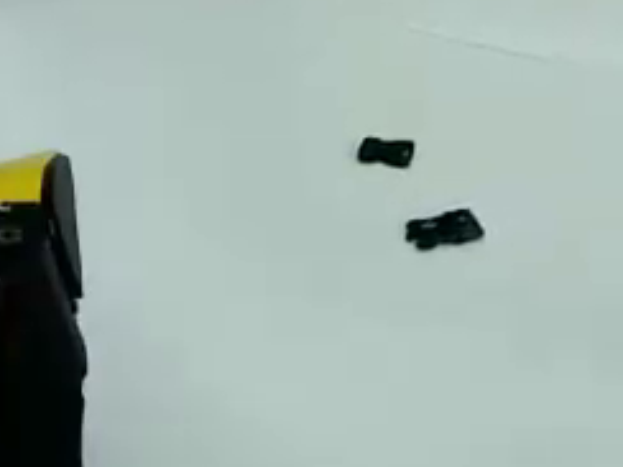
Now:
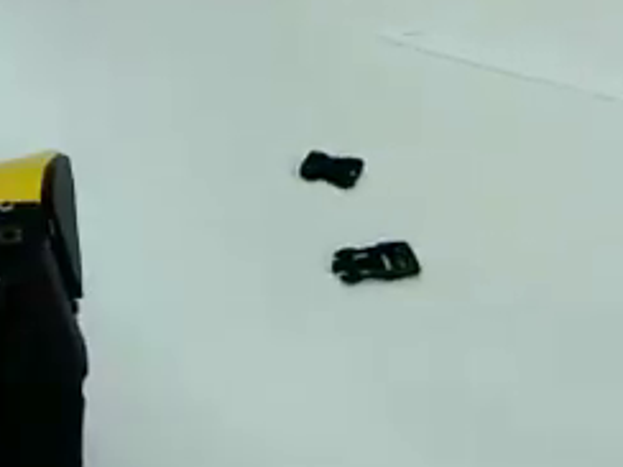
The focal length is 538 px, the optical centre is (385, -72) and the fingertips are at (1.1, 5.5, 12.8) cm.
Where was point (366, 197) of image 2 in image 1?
[411, 177]
